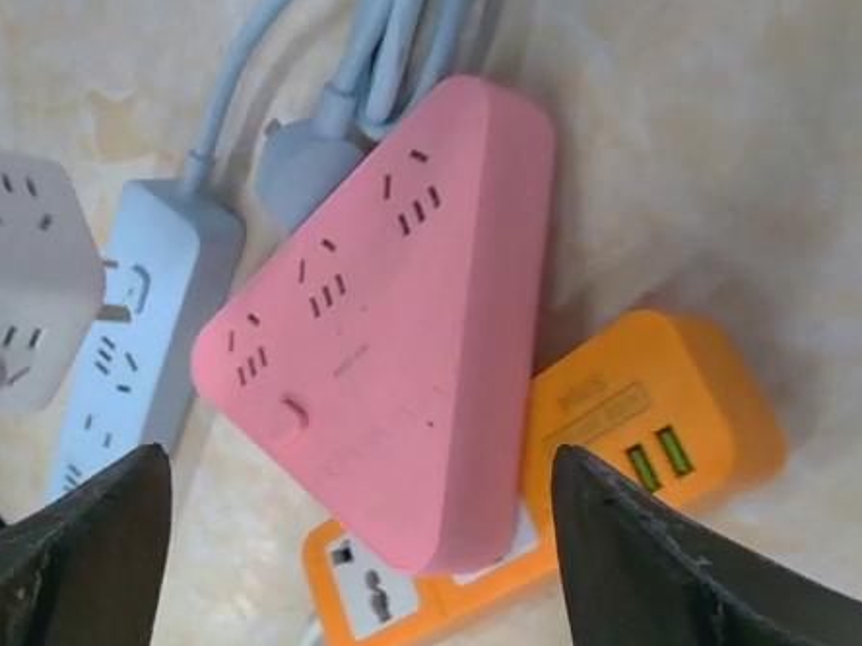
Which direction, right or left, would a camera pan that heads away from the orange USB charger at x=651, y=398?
left
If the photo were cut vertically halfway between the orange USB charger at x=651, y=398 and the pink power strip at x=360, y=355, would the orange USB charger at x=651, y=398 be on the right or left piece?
right
